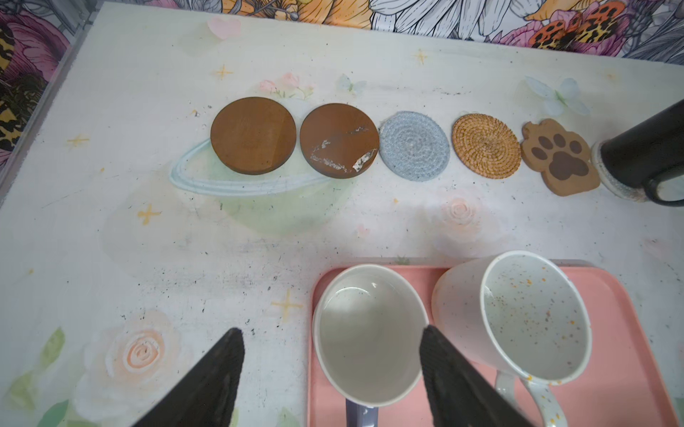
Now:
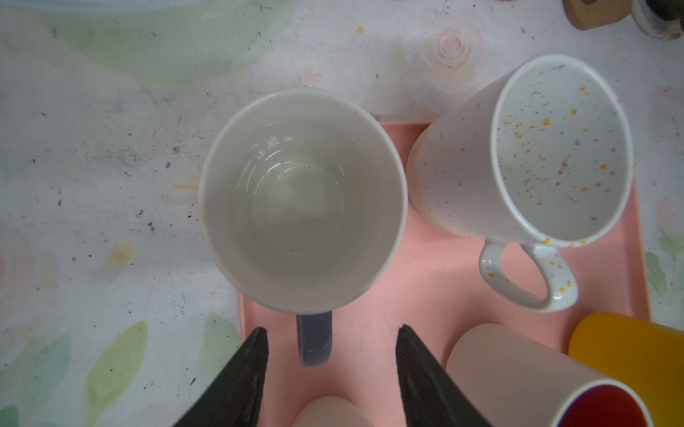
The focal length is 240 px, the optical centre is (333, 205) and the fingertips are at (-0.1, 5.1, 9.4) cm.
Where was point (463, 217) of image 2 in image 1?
[474, 350]
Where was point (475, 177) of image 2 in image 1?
[475, 325]
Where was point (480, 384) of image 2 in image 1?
out of view
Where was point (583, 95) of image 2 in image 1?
[545, 271]
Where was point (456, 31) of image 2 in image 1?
[463, 200]
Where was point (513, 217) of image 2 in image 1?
[503, 359]
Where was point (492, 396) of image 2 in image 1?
out of view
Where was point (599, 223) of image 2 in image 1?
[572, 367]
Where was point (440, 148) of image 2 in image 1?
[452, 297]
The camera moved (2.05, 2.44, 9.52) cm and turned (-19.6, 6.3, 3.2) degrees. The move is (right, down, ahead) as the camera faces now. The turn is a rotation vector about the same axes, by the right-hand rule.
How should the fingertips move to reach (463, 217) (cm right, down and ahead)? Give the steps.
Same point in image 1: (474, 350)
Lens distortion: small
With the camera's turn undone = (474, 350) rotated by (19.6, -6.3, -3.2) degrees = (431, 244)
Parallax in x = 431 - 463 = -32 px
Pixels from centre = 431 - 333 = 98 px
Depth = (focal length × move right - pixels from centre × move ahead) / parallax = (240 × 2.05 - 98 × 9.52) / (-32) = (492 - 932.96) / (-32) = -440.96 / (-32) = 13.8 cm
Right of the camera = (x - centre x) × depth / focal length = (463 - 333) × 13.8 / 240 = 7.5 cm
Down from the camera = (y - centre y) × depth / focal length = (217 - 205) × 13.8 / 240 = 0.7 cm
From the fingertips = (right, down, depth) - fingertips = (7.5, 0.7, 13.8) - (-0.1, 5.1, 9.4) = (7.6, -4.4, 4.4) cm
Between the fingers? no
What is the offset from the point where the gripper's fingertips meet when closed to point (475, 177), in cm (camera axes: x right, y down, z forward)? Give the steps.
Same point in image 1: (475, 325)
Lens distortion: small, but non-square pixels can throw off triangulation
Depth ≈ 11.8 cm
Right of the camera = (x - centre x) × depth / focal length = (475 - 333) × 11.8 / 240 = 7.0 cm
Down from the camera = (y - centre y) × depth / focal length = (177 - 205) × 11.8 / 240 = -1.4 cm
From the fingertips = (right, down, depth) - fingertips = (7.0, -1.4, 11.8) - (-0.1, 5.1, 9.4) = (7.1, -6.5, 2.4) cm
Between the fingers? no
